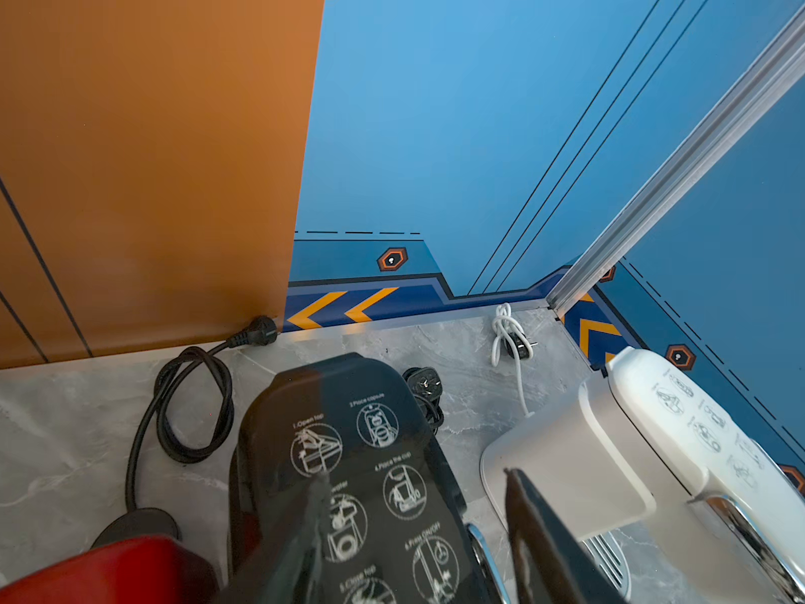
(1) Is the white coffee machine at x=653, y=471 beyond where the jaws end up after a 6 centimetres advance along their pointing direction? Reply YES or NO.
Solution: YES.
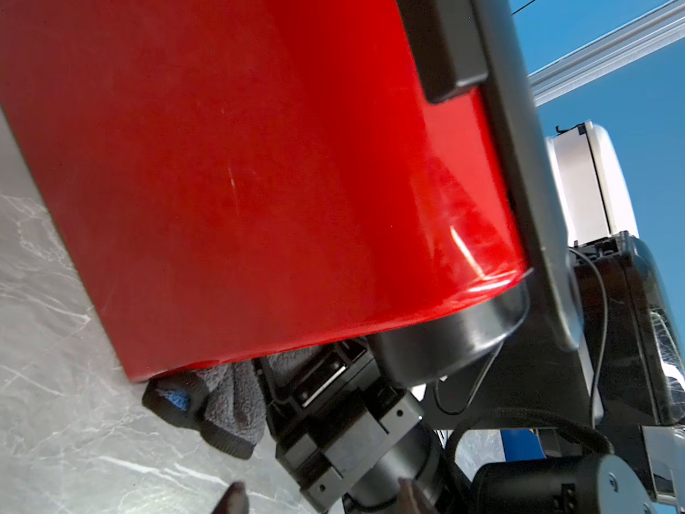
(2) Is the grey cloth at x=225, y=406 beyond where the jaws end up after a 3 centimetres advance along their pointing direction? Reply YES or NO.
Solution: YES.
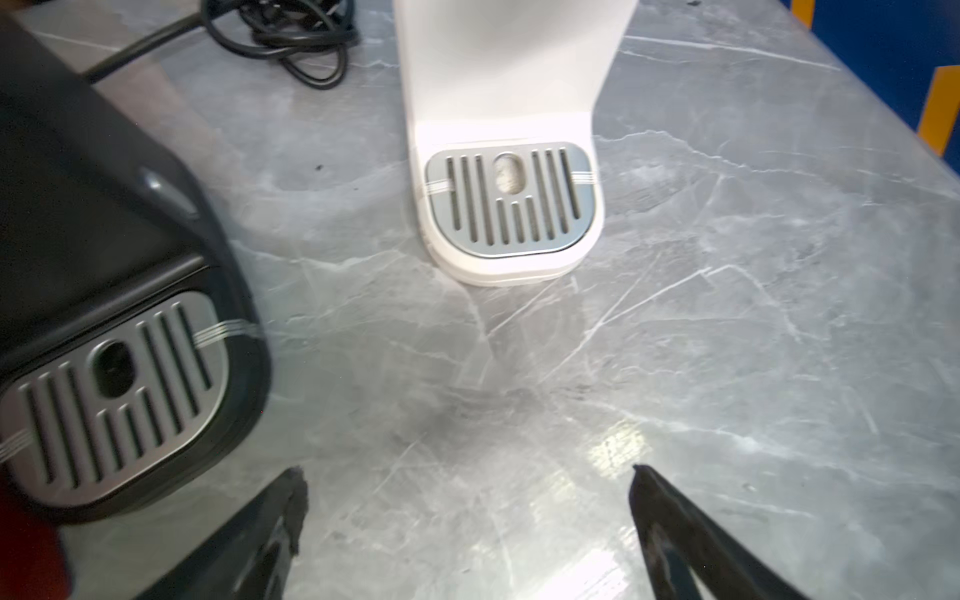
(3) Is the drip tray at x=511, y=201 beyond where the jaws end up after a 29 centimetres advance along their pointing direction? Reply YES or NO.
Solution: NO.
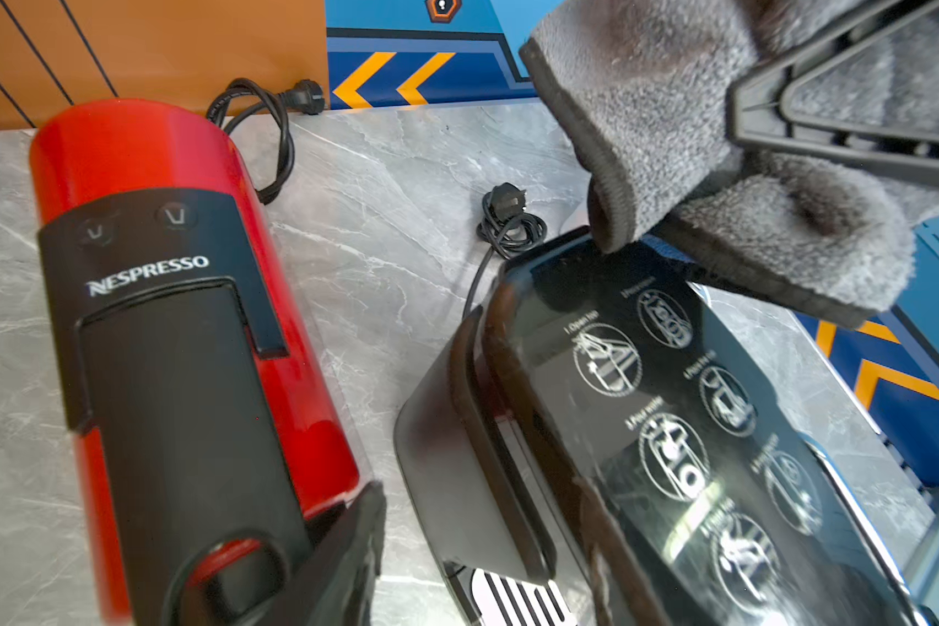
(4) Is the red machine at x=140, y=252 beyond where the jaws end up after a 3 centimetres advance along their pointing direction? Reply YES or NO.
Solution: YES.
